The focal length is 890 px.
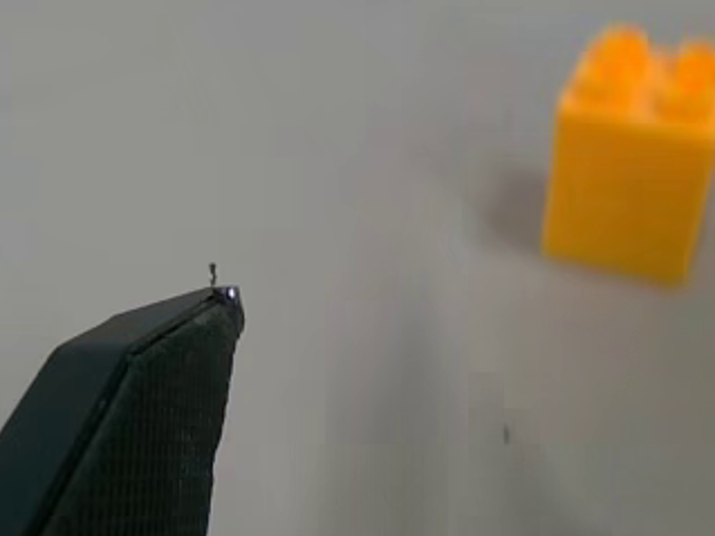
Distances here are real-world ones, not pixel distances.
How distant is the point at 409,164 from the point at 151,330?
15.5 centimetres

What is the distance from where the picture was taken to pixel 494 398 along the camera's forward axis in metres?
0.171

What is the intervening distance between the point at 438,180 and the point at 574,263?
4.5cm

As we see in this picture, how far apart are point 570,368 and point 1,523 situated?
13.2cm

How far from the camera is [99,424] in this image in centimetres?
7.0

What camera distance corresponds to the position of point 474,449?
0.162 meters

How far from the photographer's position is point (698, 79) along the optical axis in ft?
0.573

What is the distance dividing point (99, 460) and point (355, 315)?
0.123 meters

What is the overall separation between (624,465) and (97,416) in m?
0.112

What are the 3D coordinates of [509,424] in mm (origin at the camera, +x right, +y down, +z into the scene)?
(29, 30, 166)

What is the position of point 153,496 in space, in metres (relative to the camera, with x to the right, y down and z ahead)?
(-0.017, 0.019, 0.076)

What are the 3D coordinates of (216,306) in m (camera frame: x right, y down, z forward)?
(-0.015, 0.004, 0.099)

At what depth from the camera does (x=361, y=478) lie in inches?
6.23

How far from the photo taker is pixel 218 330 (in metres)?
0.097

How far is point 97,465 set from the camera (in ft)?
0.220

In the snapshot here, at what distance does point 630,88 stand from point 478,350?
6.2 cm

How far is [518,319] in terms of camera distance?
0.614ft

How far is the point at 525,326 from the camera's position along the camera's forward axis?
7.30 inches
